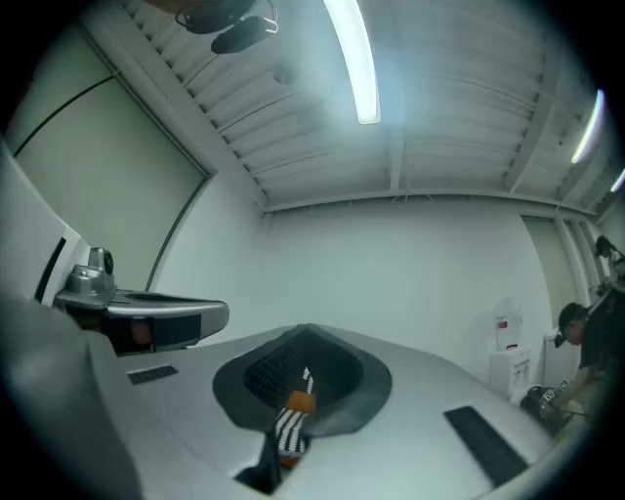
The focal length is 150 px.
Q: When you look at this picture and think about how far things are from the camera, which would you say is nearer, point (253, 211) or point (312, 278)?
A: Point (312, 278)
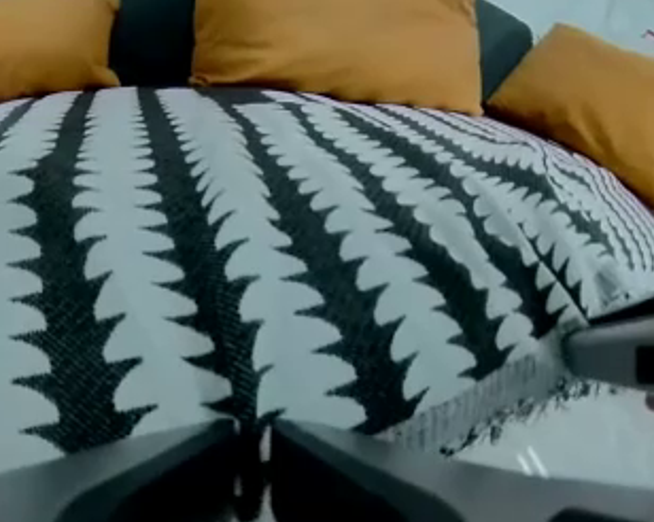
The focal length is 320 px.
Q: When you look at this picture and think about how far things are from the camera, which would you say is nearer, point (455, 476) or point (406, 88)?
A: Point (455, 476)
